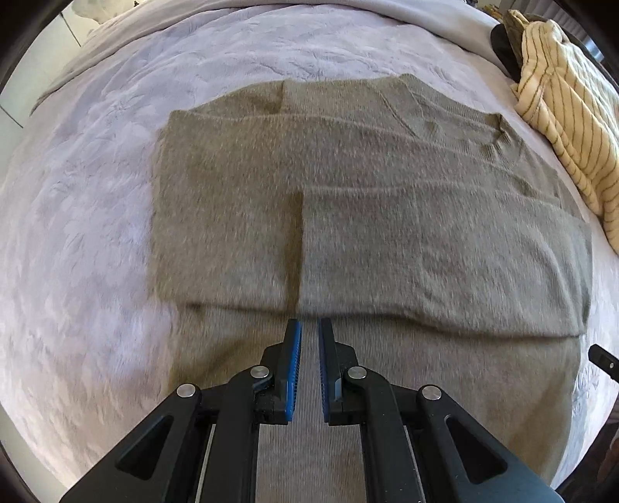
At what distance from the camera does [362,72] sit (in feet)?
0.595

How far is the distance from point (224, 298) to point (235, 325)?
0.019 m

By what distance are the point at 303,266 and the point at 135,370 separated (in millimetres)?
149

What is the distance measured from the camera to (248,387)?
0.070 metres

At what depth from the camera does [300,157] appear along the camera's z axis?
0.165 meters

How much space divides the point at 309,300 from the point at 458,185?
14.8 cm

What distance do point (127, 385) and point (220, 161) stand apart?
0.190 meters

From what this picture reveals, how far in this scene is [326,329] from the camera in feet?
0.355

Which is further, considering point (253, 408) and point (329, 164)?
point (329, 164)

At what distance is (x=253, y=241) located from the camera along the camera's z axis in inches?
6.10

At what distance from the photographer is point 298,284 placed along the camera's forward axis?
0.147 m

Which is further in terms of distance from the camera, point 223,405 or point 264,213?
point 264,213

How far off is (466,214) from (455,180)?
0.030 meters

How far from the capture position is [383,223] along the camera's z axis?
0.153 meters

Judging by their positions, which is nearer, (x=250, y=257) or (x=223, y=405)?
(x=223, y=405)

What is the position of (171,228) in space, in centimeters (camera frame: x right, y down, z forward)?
(-10.1, -2.3, 15.3)

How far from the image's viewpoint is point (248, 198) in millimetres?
161

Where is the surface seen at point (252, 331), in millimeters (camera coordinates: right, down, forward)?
(-36, 45, 143)

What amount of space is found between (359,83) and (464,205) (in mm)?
145

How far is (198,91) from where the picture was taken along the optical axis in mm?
170

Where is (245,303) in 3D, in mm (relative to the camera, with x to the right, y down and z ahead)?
(-40, 28, 146)
